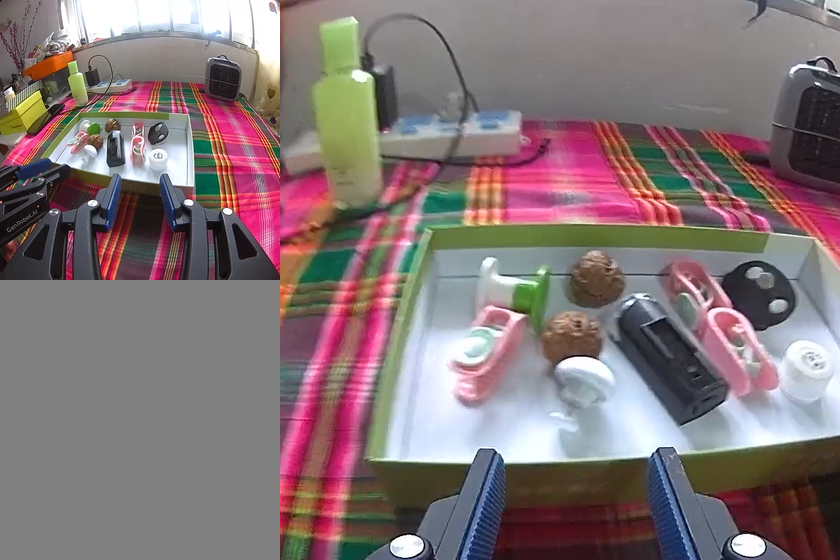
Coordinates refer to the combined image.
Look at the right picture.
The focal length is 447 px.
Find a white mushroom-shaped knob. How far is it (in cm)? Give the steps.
Location: (583, 380)
Opposite edges: (558, 389), (612, 373)
Apparent span = sqrt((612 - 558)**2 + (389 - 373)**2) = 56 px
Actual span ~ 2.4 cm
Depth = focal length * actual span / apparent span = 447 * 2.4 / 56 = 19.2 cm
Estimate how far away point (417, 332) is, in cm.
20.5
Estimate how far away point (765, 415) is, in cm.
19.9
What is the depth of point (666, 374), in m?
0.191
